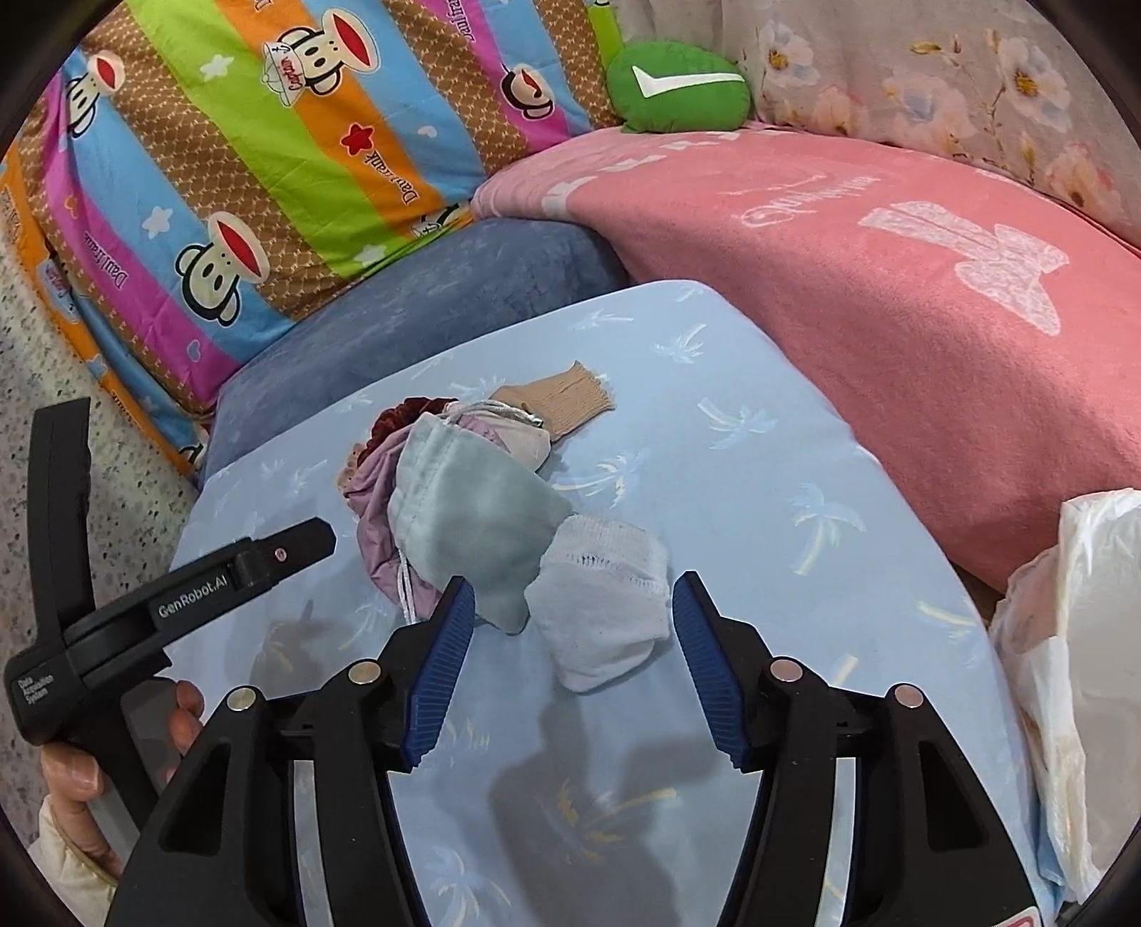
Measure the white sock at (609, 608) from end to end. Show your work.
True size ≈ 6.6 cm
Edge pixels: (568, 518), (636, 667)
Apparent size = √((636 − 568)² + (667 − 518)²) = 164 px
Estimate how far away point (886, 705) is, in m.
0.06
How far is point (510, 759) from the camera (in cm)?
16.2
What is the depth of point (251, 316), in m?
0.66
